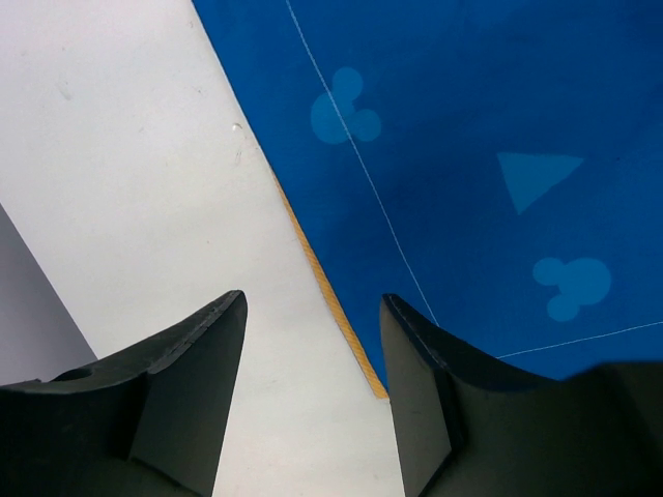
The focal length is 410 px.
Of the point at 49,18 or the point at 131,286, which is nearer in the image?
the point at 49,18

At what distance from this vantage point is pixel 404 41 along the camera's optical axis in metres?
0.178

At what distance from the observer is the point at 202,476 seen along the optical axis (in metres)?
0.102

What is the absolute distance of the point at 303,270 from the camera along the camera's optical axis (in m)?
0.236

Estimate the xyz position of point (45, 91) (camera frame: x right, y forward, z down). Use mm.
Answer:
(-170, 240, -98)

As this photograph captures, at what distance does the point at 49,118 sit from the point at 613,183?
31.0 cm

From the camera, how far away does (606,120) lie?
6.65 inches

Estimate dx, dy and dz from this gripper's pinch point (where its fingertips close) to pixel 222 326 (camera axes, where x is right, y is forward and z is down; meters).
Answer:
(-0.026, -0.030, 0.004)

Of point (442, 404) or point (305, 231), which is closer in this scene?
point (442, 404)

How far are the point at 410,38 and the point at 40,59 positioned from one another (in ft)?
0.696

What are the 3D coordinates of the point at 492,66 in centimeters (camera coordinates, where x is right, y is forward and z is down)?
(7.1, 17.3, -8.1)

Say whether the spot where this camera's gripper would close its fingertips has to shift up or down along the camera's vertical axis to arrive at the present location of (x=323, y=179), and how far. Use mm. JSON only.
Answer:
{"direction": "up", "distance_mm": 56}

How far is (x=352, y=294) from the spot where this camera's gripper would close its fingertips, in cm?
8.3

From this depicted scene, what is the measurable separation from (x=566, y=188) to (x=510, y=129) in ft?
0.122

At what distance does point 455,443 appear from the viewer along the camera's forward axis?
6.9 centimetres

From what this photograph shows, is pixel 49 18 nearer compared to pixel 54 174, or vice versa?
pixel 49 18

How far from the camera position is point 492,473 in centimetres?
6.1

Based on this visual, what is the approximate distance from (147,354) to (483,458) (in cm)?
6.8

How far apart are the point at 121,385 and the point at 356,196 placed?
0.162m

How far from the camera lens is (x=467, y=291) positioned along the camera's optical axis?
0.211 metres

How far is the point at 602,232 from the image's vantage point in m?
0.184

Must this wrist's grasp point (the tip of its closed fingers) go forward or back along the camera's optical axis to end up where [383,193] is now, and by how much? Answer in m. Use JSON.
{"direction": "forward", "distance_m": 0.055}

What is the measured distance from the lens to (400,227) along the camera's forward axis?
20.9 cm

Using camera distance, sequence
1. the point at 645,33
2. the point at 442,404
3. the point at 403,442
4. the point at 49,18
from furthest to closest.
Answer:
the point at 49,18 > the point at 645,33 > the point at 403,442 > the point at 442,404

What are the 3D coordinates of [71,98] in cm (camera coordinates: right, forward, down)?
(-15.1, 23.7, -9.3)

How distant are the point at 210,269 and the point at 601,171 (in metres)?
0.213

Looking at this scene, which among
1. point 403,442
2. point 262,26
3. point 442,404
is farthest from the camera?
point 262,26
